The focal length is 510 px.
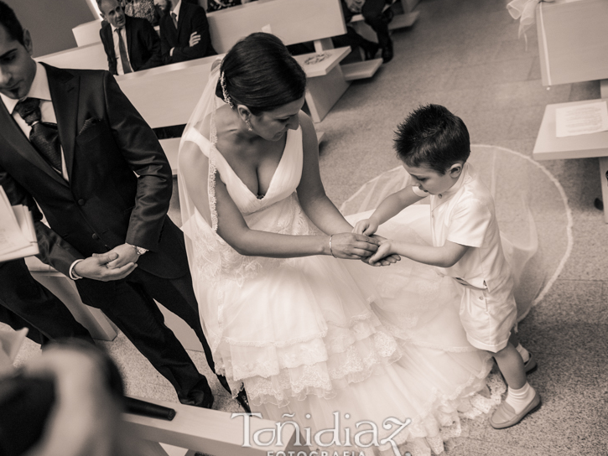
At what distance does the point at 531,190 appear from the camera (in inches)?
109

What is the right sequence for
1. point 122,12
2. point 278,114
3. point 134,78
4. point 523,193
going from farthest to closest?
point 122,12
point 134,78
point 523,193
point 278,114

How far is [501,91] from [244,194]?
3.04 metres

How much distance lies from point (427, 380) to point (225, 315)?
2.39 ft

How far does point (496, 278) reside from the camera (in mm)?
1543

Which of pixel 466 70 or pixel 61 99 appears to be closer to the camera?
pixel 61 99

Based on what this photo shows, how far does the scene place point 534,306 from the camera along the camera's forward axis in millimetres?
2107

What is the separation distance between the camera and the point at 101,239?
68.0 inches

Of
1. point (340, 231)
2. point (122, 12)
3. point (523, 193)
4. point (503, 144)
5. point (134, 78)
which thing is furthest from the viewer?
point (122, 12)

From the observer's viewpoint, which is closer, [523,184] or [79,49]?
[523,184]

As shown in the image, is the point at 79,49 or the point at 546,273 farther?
the point at 79,49

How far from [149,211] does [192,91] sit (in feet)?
9.03

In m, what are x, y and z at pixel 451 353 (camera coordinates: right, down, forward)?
(0.51, 0.44, 1.76)

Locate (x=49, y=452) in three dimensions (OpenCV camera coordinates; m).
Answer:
(-0.19, 0.17, 0.38)

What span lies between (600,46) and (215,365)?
244 centimetres

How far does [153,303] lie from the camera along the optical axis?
6.61ft

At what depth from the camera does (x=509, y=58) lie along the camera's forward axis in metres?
4.41

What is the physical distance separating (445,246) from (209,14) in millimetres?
4768

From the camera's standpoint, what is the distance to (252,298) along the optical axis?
1681mm

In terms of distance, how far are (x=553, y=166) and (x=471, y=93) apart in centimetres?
132

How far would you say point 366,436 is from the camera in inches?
67.6

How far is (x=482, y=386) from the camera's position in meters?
1.78

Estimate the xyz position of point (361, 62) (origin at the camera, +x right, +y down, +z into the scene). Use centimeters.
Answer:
(61, -173, 534)
